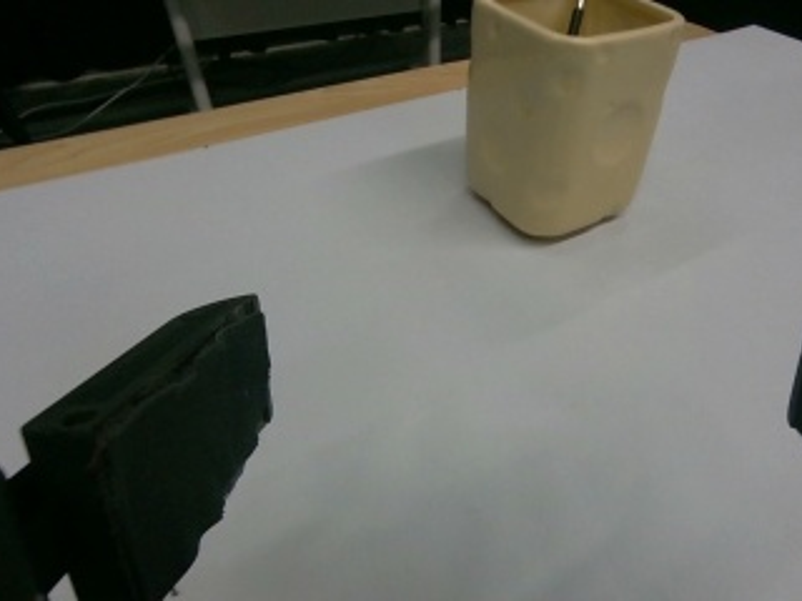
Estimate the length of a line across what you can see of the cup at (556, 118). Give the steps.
Physical size ~ 9.9 cm
Endpoints: (467, 118), (657, 118)
Size in the image = 657 - 467 = 190 px
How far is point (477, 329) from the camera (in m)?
0.26
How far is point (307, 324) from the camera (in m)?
0.25
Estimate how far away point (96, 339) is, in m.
0.24
